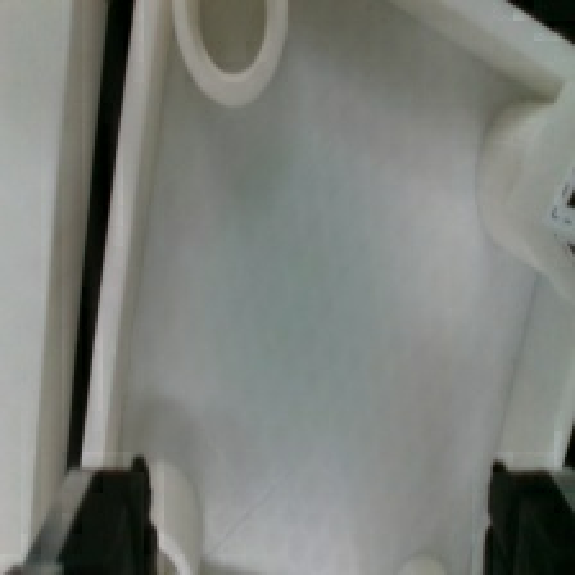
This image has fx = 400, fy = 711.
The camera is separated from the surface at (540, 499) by 7 centimeters.
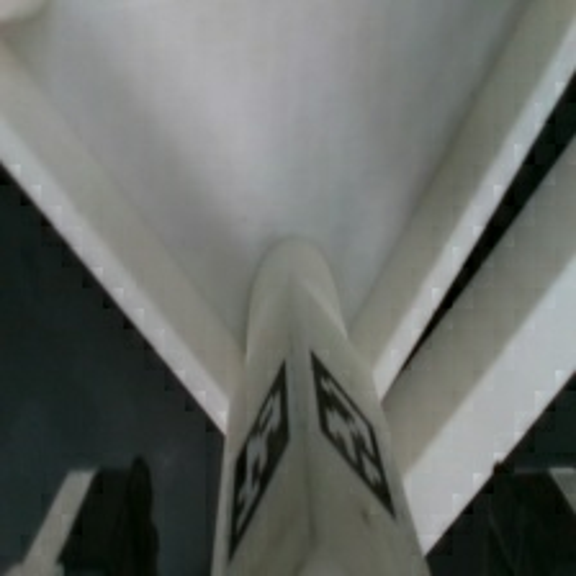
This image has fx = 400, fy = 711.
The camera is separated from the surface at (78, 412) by 16 centimeters.
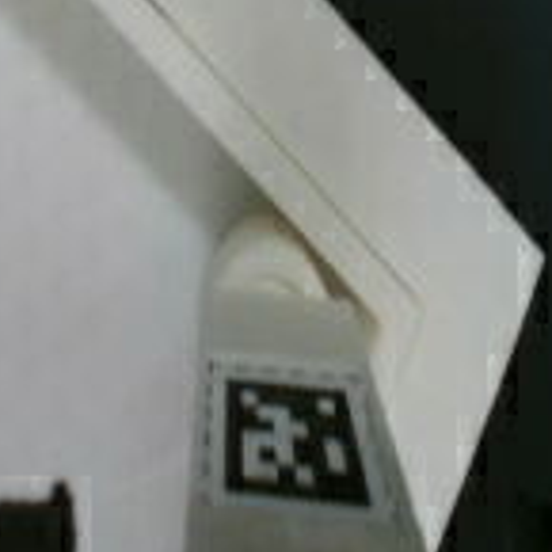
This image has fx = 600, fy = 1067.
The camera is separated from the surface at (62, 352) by 16 centimeters.
